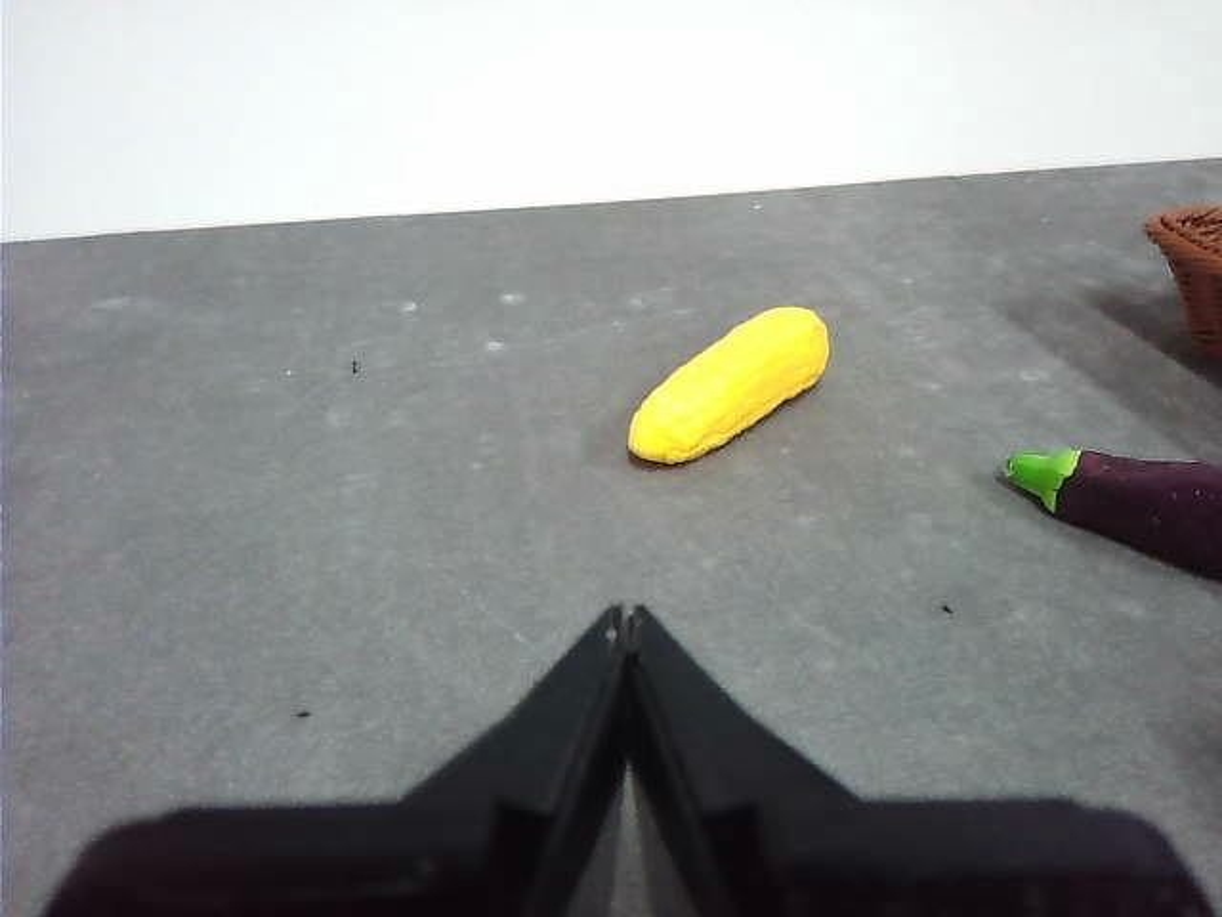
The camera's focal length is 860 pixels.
Operator: Does the long yellow corn cob surpass 0.094m in width? True or false?
Robot: False.
Operator: Distance from camera: which is greater, the smaller glossy dark purple eggplant or the long yellow corn cob?
Robot: The long yellow corn cob is farther.
